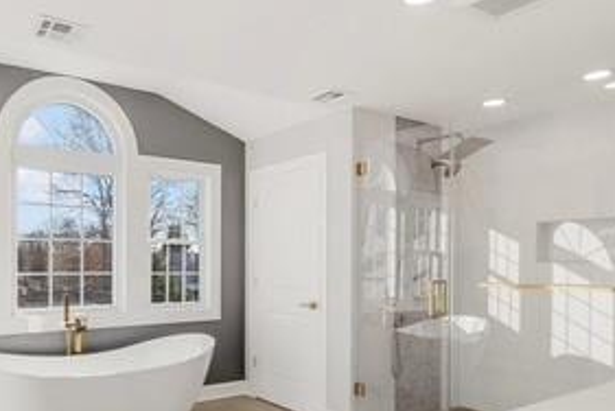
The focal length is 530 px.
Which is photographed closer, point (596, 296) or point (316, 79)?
point (316, 79)

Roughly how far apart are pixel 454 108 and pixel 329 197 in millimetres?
1024

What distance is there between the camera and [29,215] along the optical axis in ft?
11.7

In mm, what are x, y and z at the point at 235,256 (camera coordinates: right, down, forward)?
(-679, 461, 4655)

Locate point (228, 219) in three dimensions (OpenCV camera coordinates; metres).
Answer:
(-0.73, 0.13, 4.62)

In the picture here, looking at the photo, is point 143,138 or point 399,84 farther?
point 143,138

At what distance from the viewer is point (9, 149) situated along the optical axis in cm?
340

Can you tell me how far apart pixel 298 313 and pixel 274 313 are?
29 centimetres

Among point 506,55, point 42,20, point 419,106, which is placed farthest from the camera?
point 419,106

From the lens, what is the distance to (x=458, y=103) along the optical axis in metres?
3.92

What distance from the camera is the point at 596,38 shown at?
2.95 m

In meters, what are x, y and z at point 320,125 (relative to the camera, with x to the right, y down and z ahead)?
(0.04, -0.58, 4.13)

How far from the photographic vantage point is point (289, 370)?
4156 millimetres

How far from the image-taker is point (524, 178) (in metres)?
4.39

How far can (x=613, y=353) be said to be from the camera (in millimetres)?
3888

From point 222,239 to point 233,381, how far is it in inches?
49.1

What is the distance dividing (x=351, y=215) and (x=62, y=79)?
90.0 inches

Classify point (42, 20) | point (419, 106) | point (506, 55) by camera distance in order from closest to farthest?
point (42, 20), point (506, 55), point (419, 106)

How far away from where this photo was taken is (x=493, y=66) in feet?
10.7

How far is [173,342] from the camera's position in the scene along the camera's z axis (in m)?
3.93

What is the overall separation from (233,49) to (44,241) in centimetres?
202

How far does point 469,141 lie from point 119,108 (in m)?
2.60

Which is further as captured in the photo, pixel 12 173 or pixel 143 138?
pixel 143 138
